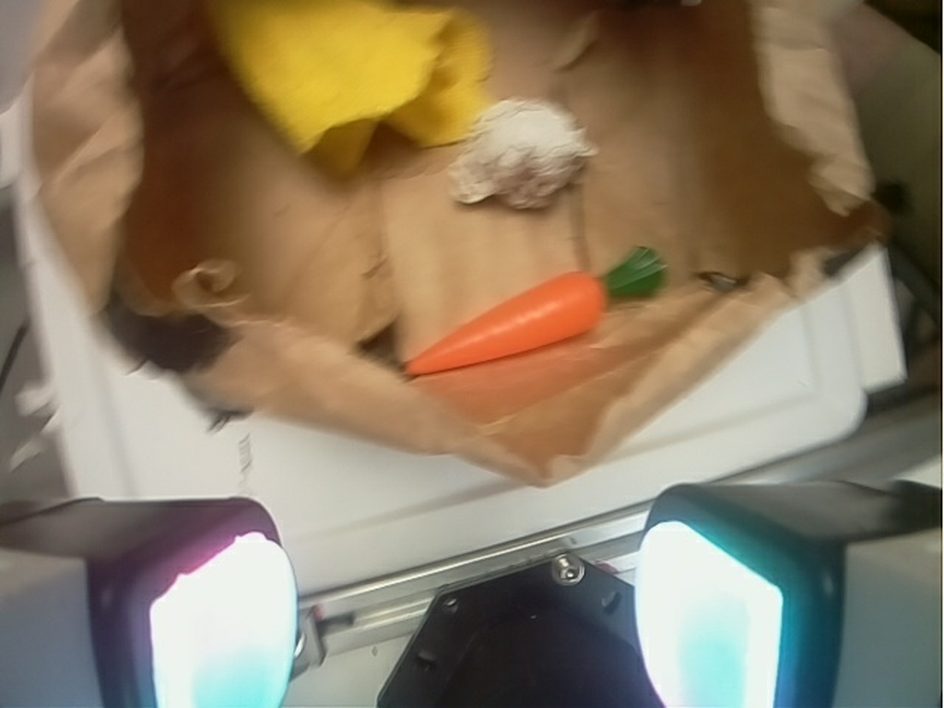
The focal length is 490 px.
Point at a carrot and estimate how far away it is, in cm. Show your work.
Pixel: (565, 306)
Edge pixels: (417, 355), (603, 293)
Apparent size = sqrt((603 - 417)^2 + (355 - 293)^2) = 196 px
Physical size ≈ 9.6 cm
Distance from the camera = focal length * physical size / apparent size = 490 * 9.6 / 196 = 24.0 cm
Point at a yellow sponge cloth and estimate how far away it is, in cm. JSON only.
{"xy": [329, 67], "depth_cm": 19.8}
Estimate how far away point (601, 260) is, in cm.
24.9
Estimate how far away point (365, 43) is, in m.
0.199
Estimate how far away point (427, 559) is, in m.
0.245
